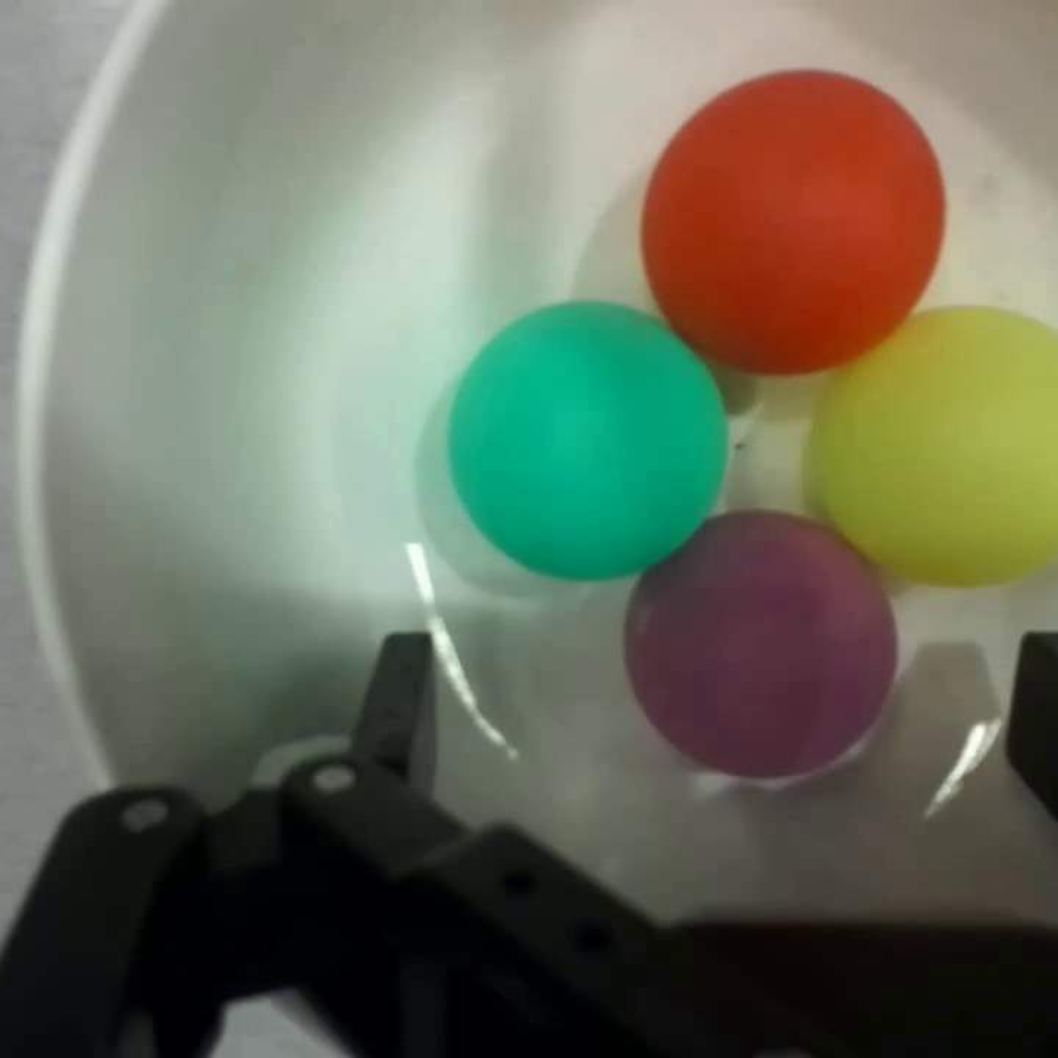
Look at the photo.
Width across the red ball @ x=792, y=221, please. Answer in mm. Digits only. -> 39
How far is the green ball @ x=585, y=440 away from the purple ball @ x=760, y=647 in mm? Digits only. -> 41
